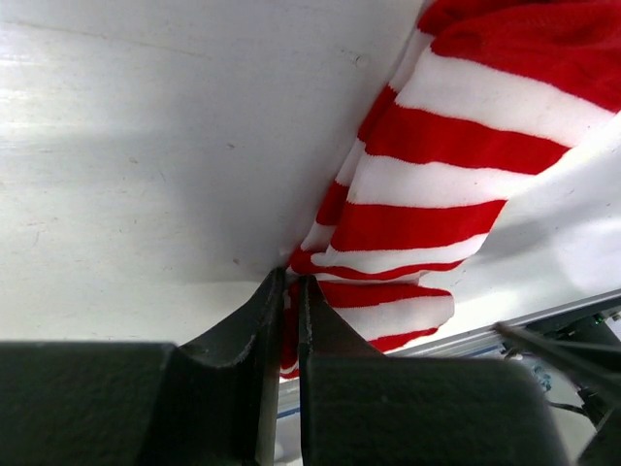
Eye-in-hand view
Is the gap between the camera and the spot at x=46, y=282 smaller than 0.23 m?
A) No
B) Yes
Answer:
B) Yes
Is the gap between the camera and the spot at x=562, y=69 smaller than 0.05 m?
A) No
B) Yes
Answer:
A) No
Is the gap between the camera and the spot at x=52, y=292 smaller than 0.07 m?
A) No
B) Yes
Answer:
A) No
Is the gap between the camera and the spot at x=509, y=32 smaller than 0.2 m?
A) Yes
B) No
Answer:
A) Yes
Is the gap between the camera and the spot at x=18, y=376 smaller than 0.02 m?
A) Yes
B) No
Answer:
B) No
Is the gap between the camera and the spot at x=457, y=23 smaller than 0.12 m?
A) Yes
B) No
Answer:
A) Yes
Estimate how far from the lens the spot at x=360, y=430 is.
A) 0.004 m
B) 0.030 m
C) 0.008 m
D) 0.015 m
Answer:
B) 0.030 m
